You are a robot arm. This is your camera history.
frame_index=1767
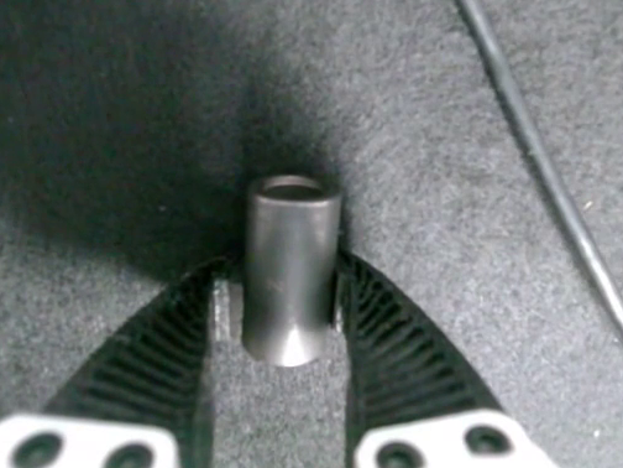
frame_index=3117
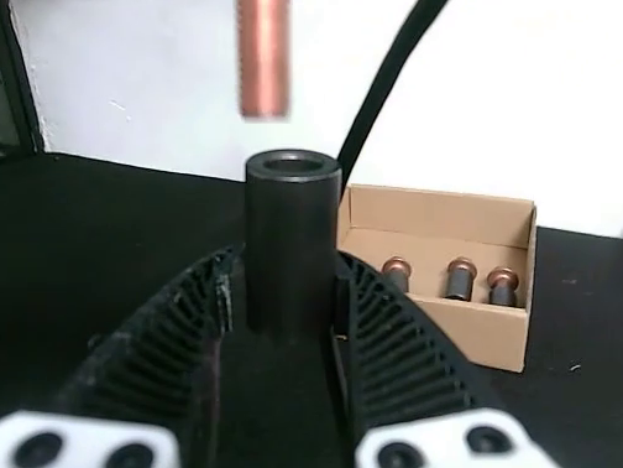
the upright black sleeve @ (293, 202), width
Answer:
2 centimeters
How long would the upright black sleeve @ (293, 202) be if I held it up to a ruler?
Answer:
4 centimeters
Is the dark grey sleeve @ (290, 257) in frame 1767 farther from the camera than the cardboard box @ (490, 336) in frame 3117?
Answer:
nope
